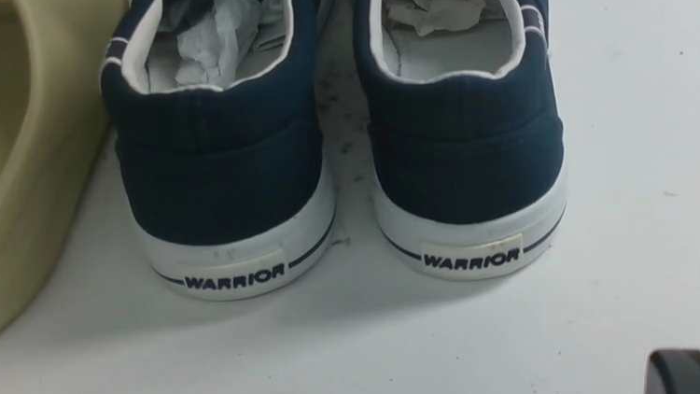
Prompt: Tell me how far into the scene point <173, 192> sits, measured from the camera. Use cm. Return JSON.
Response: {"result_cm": 28.8}

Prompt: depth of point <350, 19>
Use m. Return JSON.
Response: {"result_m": 0.413}

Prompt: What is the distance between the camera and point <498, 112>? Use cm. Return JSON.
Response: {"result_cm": 26.4}

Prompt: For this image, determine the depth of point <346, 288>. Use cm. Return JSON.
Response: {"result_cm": 31.5}

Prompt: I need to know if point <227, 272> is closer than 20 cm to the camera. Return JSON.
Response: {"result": false}

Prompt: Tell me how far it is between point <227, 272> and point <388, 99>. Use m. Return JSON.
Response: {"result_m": 0.086}

